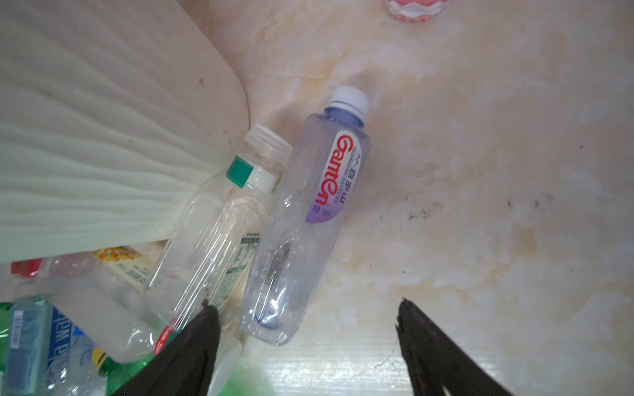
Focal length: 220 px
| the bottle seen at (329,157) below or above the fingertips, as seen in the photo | above |
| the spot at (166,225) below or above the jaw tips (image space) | above |
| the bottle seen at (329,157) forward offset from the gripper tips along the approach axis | 8.3 cm |
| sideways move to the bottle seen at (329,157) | 1.2 cm to the right |
